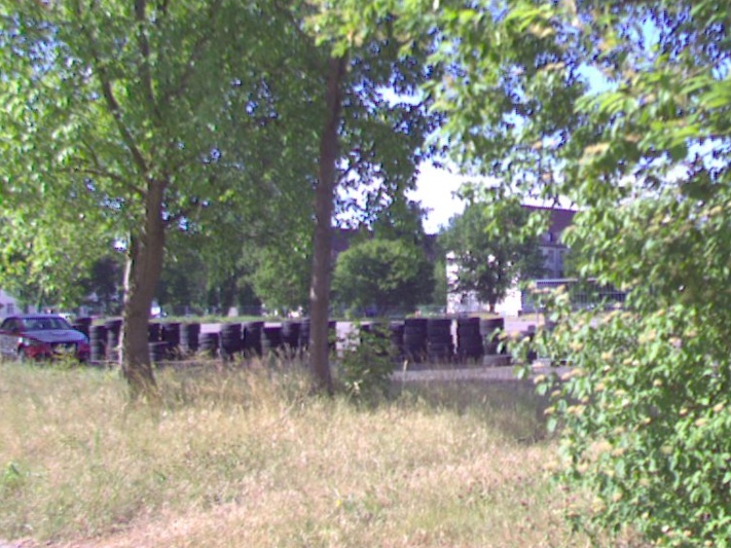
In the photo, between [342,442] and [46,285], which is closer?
[342,442]

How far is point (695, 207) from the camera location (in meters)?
4.50

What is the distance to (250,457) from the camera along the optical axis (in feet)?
28.7

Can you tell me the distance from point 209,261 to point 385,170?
538cm

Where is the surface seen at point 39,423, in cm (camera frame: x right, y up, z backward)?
(-311, -141, -1036)

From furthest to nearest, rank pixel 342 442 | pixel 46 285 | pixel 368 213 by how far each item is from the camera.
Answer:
pixel 46 285 > pixel 368 213 > pixel 342 442

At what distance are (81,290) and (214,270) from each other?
2390 mm

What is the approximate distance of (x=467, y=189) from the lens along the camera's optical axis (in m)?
5.06

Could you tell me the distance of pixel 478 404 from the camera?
10.3 m

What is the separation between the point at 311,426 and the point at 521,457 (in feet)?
8.83

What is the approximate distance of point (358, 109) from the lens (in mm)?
10498

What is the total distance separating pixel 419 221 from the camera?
12714 mm

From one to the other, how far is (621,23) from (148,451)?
7546mm

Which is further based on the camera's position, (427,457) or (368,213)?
(368,213)

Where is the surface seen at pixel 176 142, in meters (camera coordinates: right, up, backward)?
(-1.84, 1.27, -10.56)

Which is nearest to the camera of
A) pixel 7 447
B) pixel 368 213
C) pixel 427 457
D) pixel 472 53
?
pixel 472 53

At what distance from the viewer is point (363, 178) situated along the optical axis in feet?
35.9

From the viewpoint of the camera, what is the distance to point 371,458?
8.05m

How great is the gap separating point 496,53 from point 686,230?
100 cm

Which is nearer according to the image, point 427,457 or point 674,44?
point 674,44

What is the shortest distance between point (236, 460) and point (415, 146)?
15.0 ft

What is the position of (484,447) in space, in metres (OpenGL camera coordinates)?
(1.00, -1.40, -8.39)

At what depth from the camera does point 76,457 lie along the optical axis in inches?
366
